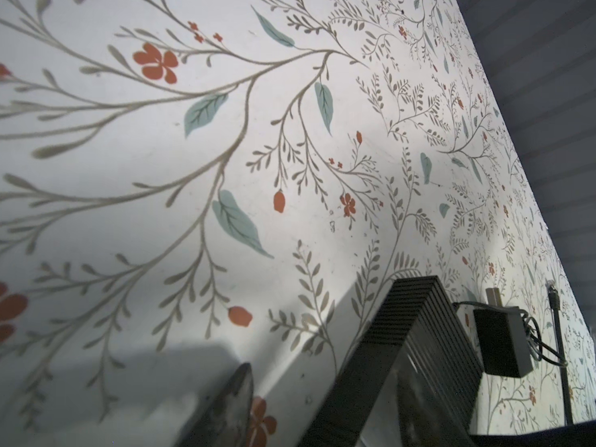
Of the spot at pixel (323, 203) and the spot at pixel (78, 179), which sits deeper in the scene? Reply in plain English. Answer: The more distant is the spot at pixel (323, 203).
How far is the spot at pixel (9, 154) from me, looking through this camera? No need to be exact. Reply in plain English. Answer: Maybe 8 cm.
depth of the spot at pixel (510, 135)
No need to be exact. Reply in plain English. Answer: I'd estimate 50 cm.
Could you check if the spot at pixel (408, 93) is closer to the camera than 10 cm? Answer: nope
